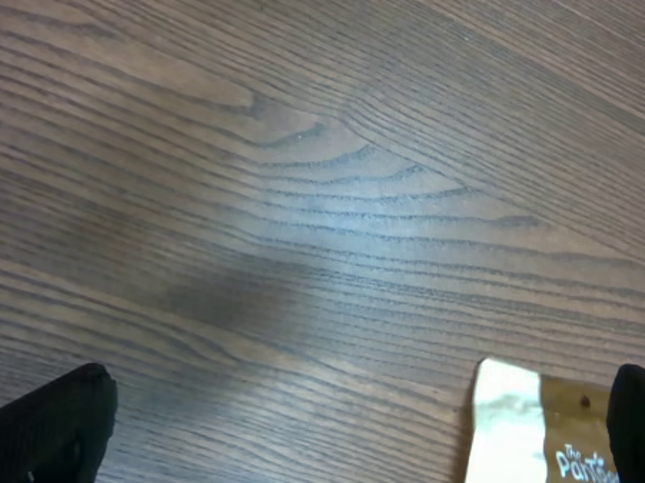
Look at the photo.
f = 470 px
the move, not forward, that aims the claw at the packet, in inches? Return JSON. Positive means right and up.
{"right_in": 4.3, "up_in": -6.3}
What's the remaining forward stroke to the packet, in inches? Return JSON.
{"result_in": 4.7}
